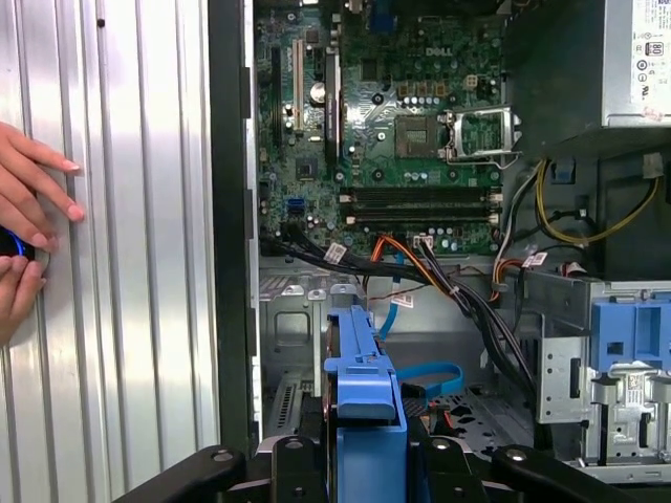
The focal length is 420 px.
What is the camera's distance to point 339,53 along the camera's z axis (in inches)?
13.65

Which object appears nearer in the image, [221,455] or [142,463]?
[221,455]

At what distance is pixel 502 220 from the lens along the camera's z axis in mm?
430

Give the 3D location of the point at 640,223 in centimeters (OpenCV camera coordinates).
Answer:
(27.6, -3.1, 37.1)

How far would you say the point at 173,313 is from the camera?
0.441 meters

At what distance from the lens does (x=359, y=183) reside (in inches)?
16.51

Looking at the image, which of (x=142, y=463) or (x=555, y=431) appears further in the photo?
(x=142, y=463)

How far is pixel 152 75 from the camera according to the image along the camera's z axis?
0.428 m

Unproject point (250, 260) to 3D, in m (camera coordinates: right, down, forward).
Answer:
(-0.054, 0.002, 0.270)

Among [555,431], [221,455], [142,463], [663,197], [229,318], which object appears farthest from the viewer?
[142,463]

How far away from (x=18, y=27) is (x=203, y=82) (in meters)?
0.195

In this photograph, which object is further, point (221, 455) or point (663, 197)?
point (663, 197)

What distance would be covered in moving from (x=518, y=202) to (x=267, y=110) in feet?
0.882

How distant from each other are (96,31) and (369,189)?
326 mm

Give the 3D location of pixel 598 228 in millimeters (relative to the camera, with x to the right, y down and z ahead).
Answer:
(278, -30, 433)

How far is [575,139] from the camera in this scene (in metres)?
0.323

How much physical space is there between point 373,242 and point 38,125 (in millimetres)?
368

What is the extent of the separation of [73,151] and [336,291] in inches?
13.38

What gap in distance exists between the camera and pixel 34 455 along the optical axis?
44.6 centimetres

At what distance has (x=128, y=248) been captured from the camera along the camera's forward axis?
437 mm

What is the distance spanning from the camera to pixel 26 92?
16.73 inches

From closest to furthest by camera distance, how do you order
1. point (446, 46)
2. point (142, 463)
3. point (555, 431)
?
point (555, 431) → point (446, 46) → point (142, 463)

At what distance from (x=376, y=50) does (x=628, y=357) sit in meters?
0.344
